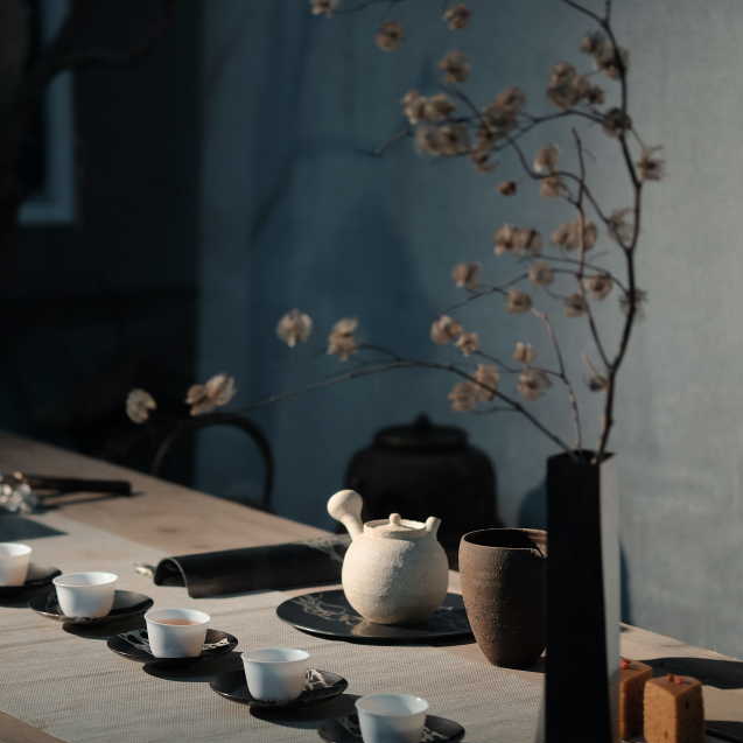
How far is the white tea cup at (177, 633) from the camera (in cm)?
272.1
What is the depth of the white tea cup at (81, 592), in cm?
286.3
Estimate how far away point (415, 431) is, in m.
3.627
